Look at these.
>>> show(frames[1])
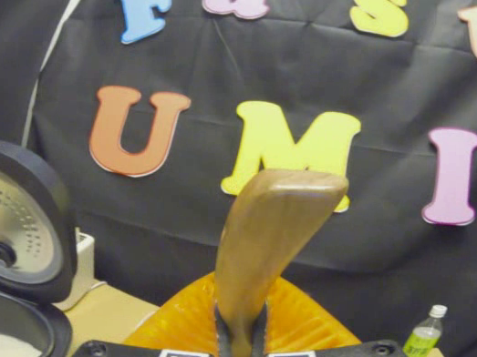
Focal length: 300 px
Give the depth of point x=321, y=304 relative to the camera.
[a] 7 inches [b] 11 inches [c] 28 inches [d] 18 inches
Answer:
c
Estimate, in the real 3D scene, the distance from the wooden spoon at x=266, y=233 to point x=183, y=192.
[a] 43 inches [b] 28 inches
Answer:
b
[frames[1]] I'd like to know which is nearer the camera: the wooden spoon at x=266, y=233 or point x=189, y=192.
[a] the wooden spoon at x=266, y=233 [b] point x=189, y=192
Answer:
a
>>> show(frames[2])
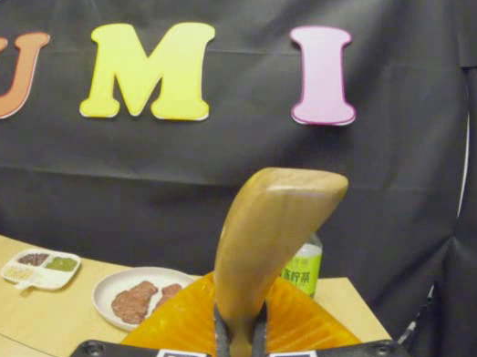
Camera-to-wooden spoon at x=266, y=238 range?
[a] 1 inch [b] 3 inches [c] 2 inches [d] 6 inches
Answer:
b
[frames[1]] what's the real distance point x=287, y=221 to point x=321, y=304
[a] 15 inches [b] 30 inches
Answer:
b
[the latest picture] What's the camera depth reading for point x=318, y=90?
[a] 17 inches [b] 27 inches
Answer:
b
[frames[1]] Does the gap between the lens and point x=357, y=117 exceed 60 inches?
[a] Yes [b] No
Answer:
b
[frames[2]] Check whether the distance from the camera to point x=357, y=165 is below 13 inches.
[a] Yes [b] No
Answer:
b
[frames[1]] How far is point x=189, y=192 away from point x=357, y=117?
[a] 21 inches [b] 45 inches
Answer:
a
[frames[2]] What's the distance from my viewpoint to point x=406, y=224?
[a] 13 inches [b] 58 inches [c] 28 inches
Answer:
c
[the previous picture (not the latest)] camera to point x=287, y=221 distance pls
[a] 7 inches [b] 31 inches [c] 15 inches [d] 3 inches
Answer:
d
